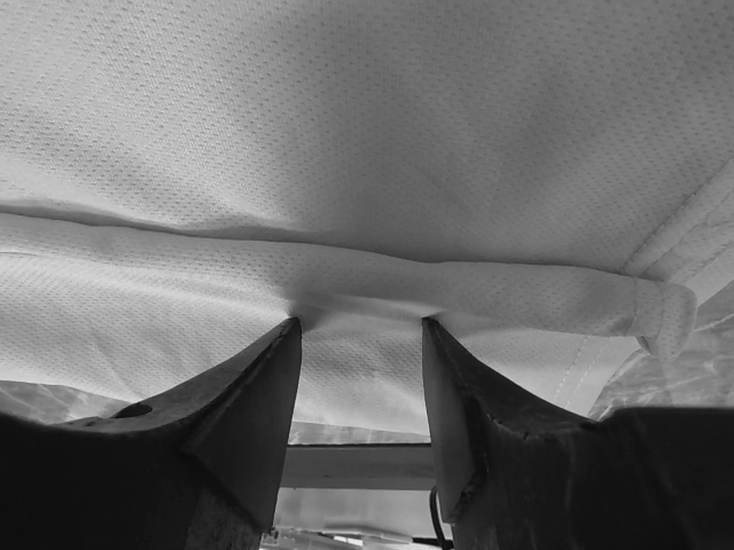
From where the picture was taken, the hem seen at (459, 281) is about 12.1 centimeters away.
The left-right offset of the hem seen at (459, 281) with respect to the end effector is 2.8 centimeters right.
